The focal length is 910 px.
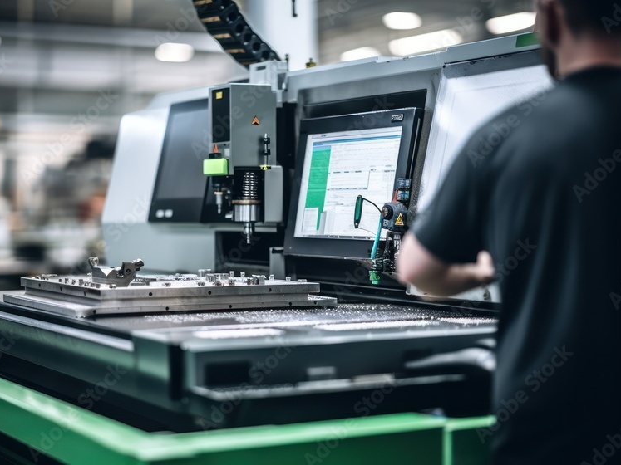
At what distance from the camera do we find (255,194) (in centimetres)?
280

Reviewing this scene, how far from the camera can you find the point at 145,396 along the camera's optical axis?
67.8 inches

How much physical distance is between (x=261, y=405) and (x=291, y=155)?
1.43 metres

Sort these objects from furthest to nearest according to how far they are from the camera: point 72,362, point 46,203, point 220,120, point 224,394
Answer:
point 46,203, point 220,120, point 72,362, point 224,394

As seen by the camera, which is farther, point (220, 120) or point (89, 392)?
point (220, 120)

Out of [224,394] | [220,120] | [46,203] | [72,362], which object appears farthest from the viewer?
[46,203]

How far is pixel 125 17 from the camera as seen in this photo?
995 cm

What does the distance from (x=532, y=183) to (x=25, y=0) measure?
8.96 m

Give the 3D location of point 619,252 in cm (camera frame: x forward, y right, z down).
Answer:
(134, 45, 3)

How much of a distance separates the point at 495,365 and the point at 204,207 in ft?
6.21

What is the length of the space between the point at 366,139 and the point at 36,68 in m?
7.67

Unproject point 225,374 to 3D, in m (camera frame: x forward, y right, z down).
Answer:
(1.59, -0.15, 0.25)

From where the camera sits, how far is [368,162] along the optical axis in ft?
8.44

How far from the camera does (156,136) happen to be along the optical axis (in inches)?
140

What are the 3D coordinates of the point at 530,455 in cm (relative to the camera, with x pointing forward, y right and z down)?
(133, 32, 32)

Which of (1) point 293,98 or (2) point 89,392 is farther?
(1) point 293,98

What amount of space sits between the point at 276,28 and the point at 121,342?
8.93 feet

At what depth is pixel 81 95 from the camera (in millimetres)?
9653

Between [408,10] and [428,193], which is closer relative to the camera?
[428,193]

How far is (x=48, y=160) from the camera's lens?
9.47m

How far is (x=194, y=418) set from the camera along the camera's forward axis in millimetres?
1730

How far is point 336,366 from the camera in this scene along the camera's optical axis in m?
1.67

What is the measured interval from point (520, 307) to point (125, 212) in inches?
100
